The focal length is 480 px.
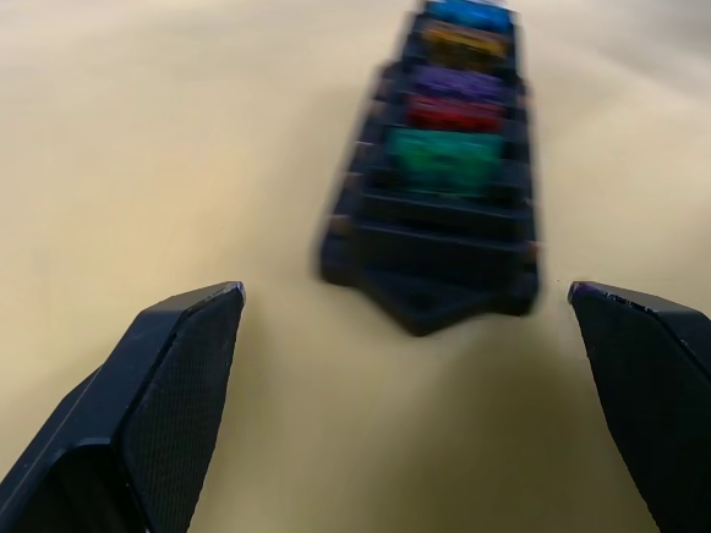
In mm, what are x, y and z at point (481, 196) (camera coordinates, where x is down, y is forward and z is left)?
(-15, 104, -28)

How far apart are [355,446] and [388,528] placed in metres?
0.015

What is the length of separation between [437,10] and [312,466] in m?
0.134

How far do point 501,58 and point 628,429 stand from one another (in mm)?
103

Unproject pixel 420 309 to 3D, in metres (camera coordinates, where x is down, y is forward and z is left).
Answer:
(0.009, 0.100, -0.013)

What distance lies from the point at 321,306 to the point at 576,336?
0.189 ft

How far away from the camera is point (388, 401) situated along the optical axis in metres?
0.096

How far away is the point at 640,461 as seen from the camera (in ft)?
0.244

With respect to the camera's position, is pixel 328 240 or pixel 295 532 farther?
pixel 328 240

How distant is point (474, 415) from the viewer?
96mm

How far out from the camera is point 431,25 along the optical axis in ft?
0.465

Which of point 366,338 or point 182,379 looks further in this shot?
point 366,338

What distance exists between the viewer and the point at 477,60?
13.4 cm

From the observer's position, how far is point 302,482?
8.3 cm

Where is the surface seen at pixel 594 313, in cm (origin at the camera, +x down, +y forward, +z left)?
(0.9, 9.3, -4.7)

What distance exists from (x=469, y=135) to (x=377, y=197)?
2.6 cm

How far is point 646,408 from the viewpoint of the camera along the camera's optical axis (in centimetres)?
7.3

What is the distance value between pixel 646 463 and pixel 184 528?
0.232ft

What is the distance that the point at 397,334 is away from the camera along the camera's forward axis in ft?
0.336

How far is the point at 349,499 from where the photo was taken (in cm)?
8.4

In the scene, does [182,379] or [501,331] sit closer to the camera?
[182,379]
